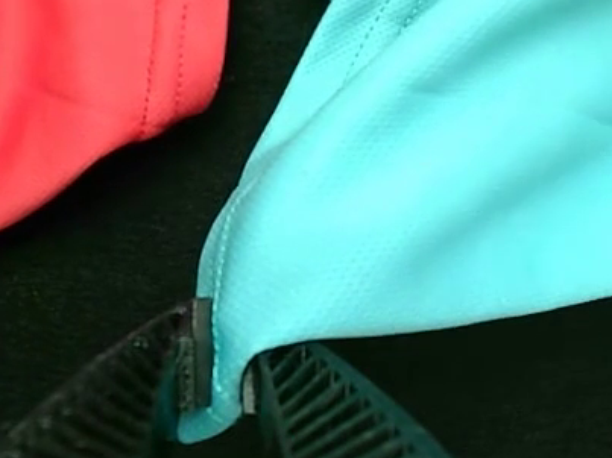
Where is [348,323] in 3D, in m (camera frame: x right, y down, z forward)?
(0.008, 0.019, 0.136)

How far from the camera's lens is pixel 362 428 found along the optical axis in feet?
0.329

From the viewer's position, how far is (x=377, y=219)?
14.1 centimetres

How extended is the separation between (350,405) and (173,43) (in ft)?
0.342

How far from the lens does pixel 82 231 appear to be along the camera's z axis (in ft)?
0.681

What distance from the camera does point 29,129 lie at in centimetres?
17.6

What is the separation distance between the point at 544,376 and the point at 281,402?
0.140 metres

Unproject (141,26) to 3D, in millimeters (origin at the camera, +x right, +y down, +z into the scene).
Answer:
(-40, -50, 169)

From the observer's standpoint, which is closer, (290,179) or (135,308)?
(290,179)

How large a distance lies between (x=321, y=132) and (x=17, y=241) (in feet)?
0.373

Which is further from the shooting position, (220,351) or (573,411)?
(573,411)

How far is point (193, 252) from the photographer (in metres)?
0.211

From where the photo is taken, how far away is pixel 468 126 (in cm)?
14.9

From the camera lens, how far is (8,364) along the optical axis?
223mm

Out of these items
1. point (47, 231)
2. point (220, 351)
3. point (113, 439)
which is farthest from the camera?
point (47, 231)

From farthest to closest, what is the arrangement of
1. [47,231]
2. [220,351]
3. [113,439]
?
[47,231] > [220,351] > [113,439]

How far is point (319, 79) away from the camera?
0.160 metres

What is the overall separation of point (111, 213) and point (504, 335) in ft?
0.416

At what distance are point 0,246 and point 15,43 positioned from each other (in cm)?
6.7

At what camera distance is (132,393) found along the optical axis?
0.344ft

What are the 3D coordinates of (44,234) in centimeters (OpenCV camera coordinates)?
(-7.9, 0.2, 20.7)

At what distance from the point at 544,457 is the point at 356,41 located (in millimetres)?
152

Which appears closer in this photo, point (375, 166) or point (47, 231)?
point (375, 166)
